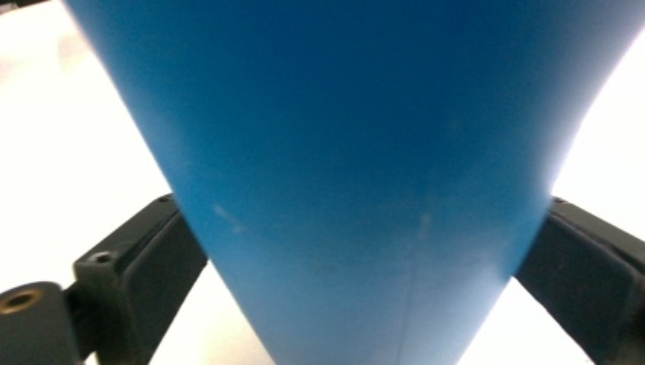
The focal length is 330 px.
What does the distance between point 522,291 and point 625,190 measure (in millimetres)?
90

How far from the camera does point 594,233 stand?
7.0cm

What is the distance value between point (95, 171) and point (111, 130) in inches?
1.62

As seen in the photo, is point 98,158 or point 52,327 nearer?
point 52,327

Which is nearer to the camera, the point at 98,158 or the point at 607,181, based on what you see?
the point at 607,181

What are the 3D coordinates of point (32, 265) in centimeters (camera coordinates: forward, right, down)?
(16.8, -14.8, 4.2)

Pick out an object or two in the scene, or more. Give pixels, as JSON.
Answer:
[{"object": "blue bottle", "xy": [358, 168]}]

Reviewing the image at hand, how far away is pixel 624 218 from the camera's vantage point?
159mm

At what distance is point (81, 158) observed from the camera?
0.719 ft

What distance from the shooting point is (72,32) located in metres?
0.354

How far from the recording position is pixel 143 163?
0.694 ft

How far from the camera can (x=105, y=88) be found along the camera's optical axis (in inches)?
10.79

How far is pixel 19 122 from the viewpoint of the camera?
25.2cm

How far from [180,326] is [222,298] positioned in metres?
0.020

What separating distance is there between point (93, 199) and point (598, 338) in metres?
0.231

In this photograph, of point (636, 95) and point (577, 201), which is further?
point (636, 95)

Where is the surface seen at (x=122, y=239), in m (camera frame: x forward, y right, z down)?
(0.067, -0.041, 0.012)

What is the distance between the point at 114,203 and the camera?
191 mm
